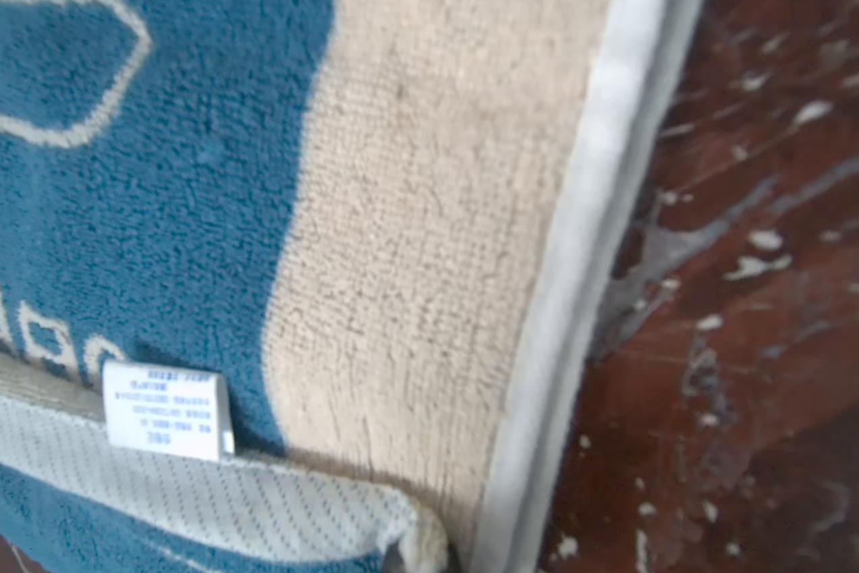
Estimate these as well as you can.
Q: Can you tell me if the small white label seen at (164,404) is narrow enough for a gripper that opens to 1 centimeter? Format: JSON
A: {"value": false}
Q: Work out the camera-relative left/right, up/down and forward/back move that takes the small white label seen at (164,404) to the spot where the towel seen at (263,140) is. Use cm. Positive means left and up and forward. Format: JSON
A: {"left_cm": -3, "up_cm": 5, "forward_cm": -2}
